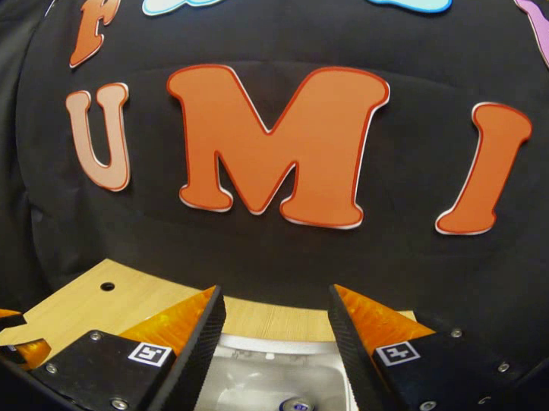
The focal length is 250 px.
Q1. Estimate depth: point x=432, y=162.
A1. It's 13.3 in away.

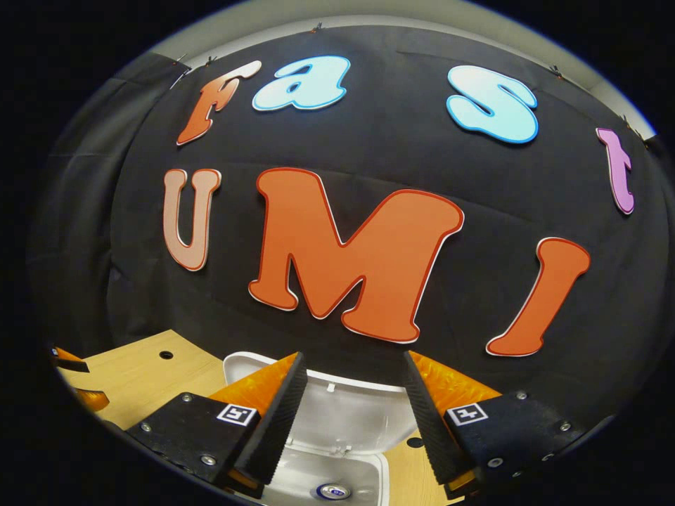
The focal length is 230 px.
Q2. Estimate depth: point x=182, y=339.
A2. It's 25.6 in away.

